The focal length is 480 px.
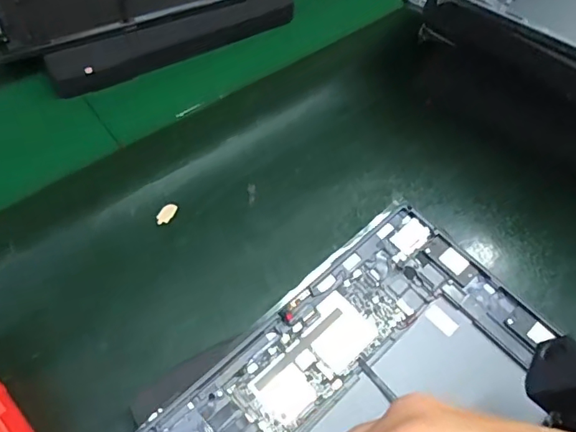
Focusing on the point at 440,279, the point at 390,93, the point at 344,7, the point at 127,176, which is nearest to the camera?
the point at 440,279

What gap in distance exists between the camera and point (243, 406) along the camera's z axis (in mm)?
284

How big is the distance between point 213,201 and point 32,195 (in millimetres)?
142

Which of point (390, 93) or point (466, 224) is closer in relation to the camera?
point (466, 224)

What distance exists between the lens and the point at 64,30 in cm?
44.2

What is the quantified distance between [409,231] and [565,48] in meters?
0.16

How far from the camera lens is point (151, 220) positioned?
367 mm

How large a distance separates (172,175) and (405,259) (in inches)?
7.54

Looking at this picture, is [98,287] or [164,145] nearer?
[98,287]

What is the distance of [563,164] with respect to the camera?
410 millimetres

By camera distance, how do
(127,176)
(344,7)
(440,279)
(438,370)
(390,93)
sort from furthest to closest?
(344,7) → (390,93) → (127,176) → (440,279) → (438,370)

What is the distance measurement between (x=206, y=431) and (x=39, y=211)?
210 millimetres

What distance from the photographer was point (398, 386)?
0.30 meters

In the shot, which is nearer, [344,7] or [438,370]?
[438,370]

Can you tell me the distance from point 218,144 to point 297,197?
83 millimetres

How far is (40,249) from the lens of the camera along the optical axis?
34.5cm

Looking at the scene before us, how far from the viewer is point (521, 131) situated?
1.372 ft

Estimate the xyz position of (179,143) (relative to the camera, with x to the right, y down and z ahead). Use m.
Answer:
(-0.092, -0.061, 0.406)

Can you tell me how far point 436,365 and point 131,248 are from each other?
0.23 metres

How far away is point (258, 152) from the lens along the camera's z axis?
401 millimetres

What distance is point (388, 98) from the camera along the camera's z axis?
437mm

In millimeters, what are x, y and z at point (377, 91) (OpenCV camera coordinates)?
(79, -110, 434)

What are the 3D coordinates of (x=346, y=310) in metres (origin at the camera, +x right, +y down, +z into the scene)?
(0.038, 0.062, 0.321)
